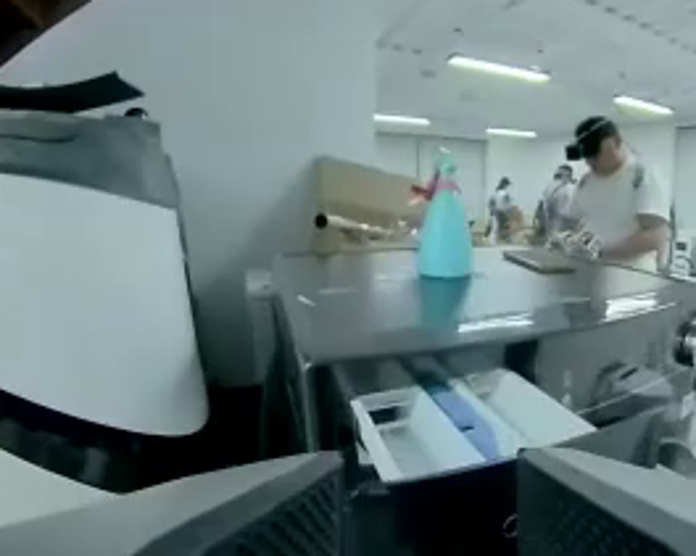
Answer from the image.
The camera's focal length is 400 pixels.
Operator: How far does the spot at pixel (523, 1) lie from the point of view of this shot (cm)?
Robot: 244.8
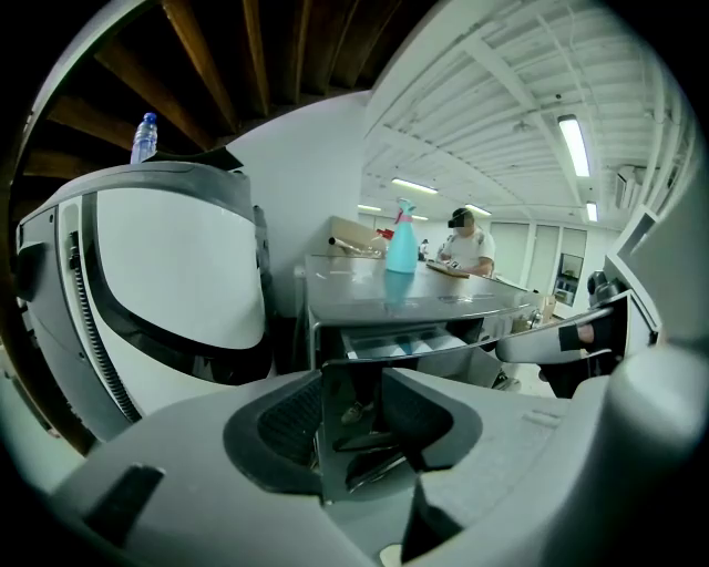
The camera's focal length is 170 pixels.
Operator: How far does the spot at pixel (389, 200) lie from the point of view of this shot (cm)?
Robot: 463.9
